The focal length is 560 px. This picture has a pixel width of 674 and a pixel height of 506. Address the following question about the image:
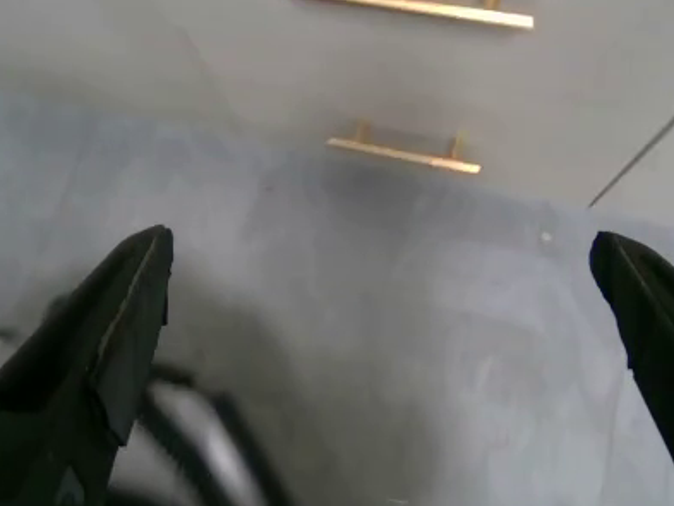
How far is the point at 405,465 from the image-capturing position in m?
0.672

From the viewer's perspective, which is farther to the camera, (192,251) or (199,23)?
(192,251)

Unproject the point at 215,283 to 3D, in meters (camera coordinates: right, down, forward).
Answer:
(-0.159, 0.041, 0.744)

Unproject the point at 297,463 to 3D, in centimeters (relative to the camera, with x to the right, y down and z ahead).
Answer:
(-4.8, 25.6, 68.2)

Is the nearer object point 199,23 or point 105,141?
point 199,23

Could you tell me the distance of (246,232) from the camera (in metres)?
0.758

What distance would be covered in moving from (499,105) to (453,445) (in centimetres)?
41.9

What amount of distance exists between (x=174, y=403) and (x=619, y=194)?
1.512ft

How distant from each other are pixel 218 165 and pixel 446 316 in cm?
37.4

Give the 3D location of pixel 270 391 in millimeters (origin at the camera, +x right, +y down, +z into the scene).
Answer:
(-83, 173, 703)

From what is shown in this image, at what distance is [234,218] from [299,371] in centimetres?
22.3

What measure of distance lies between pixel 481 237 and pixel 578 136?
30.3 centimetres

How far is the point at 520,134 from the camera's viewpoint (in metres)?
0.457

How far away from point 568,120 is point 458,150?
10.9 cm

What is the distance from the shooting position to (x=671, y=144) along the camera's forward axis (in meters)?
0.417

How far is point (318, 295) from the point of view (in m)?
0.728

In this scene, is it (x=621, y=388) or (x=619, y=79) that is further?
(x=621, y=388)

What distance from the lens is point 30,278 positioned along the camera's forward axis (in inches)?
30.69

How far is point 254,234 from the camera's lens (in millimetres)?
756

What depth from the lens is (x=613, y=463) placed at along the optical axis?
65.7 centimetres

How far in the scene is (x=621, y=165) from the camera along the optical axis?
1.530 ft
